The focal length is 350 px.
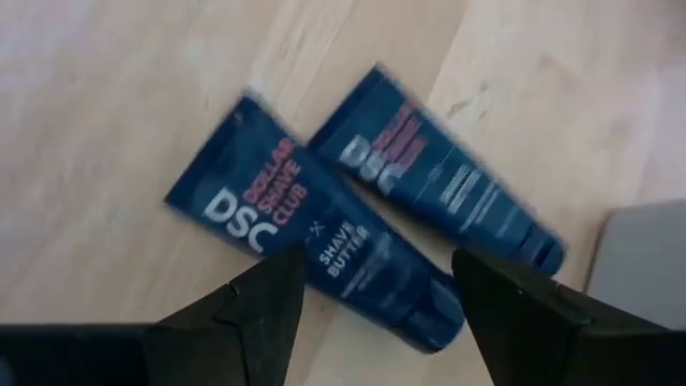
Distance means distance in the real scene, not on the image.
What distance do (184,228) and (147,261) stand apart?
0.014 meters

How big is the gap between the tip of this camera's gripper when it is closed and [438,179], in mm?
36

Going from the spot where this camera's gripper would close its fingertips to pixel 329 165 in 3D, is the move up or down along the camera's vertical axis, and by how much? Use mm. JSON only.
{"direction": "up", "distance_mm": 29}

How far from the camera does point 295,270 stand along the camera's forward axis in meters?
0.088

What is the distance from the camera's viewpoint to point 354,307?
0.350 ft

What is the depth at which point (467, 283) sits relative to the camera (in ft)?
0.307

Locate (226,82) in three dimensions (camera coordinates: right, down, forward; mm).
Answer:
(-41, -39, 119)

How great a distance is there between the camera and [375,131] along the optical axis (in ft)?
0.415

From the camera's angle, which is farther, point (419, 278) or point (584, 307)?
point (419, 278)

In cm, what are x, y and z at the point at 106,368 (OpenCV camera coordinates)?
(-2.5, 1.8, 3.6)

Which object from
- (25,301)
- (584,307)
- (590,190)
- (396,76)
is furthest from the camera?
(590,190)

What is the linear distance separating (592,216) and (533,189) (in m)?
0.042

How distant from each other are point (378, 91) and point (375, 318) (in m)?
0.081

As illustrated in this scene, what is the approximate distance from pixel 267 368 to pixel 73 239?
74mm

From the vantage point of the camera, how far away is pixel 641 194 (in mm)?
192

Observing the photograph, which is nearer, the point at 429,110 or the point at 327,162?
the point at 327,162

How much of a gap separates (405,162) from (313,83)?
46 millimetres

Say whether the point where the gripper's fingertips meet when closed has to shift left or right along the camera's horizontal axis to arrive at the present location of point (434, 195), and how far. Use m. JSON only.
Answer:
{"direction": "right", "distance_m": 0.021}

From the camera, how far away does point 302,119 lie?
0.127 meters

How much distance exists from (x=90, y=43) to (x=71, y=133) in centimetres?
2.9

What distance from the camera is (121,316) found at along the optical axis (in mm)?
103

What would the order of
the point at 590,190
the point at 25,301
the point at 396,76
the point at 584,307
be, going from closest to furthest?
the point at 584,307 < the point at 25,301 < the point at 396,76 < the point at 590,190

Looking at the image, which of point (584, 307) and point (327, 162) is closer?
point (584, 307)

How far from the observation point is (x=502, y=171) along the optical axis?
0.519 feet

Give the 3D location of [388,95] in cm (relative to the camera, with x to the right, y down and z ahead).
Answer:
(1.6, -3.7, 13.1)

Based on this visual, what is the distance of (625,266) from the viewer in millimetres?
157

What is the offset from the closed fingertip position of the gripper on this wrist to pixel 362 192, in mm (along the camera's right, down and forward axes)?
(-4, -19, 23)
